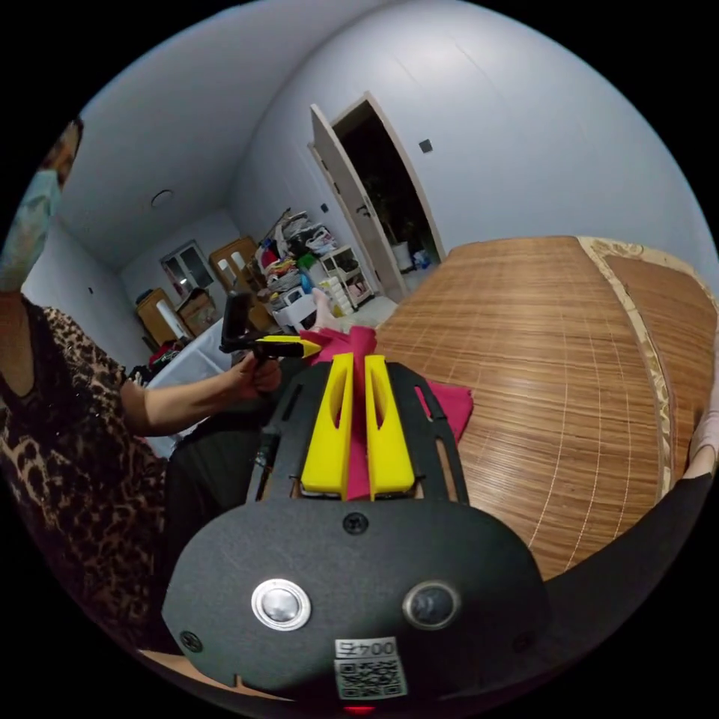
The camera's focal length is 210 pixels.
Query: the surface at (x=497, y=327) or the surface at (x=186, y=323) nearer to camera
Result: That would be the surface at (x=497, y=327).
Query: How far from the surface at (x=497, y=327) is the surface at (x=186, y=323)? Roughly is fine.
Result: Estimated: 5.1 m.
Query: The surface at (x=240, y=252) from the surface at (x=365, y=250), distance? Roughly is fine.
Result: My estimate is 3.5 m.
Query: which of the surface at (x=308, y=238) and the surface at (x=483, y=429) does the camera see from farther away
Result: Probably the surface at (x=308, y=238).
Query: How far is the surface at (x=240, y=252) from me, looking through this camera? Roughly is fine.
Result: Approximately 4.2 m.
Query: Where along the depth axis is the surface at (x=365, y=250), counting from the camera? Roughly is fine.
Result: It's about 2.7 m away.
Query: What's the distance to the surface at (x=336, y=216) from the camera position? Roughly is fine.
Result: Depth: 2.6 m.
